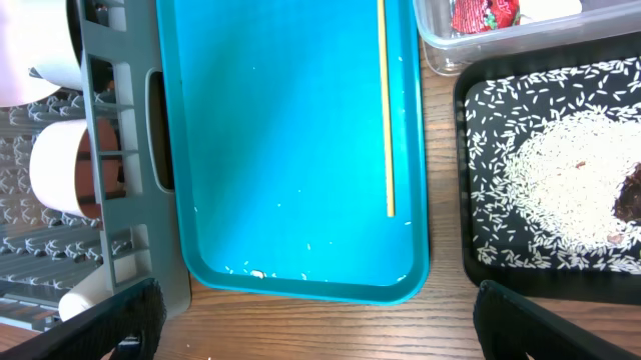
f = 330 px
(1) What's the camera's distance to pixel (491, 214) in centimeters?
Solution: About 28.9 centimeters from the camera.
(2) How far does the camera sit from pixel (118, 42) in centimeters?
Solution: 36.3 centimeters from the camera.
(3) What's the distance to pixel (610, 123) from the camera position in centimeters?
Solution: Roughly 24.8 centimeters from the viewpoint.
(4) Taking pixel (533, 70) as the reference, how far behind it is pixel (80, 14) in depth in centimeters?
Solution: Approximately 6.3 centimeters.
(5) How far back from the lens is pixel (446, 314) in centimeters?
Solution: Close to 31.4 centimeters.
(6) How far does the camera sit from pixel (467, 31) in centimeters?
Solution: Around 25.0 centimeters.
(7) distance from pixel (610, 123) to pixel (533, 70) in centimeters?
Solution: It's about 6.9 centimeters.
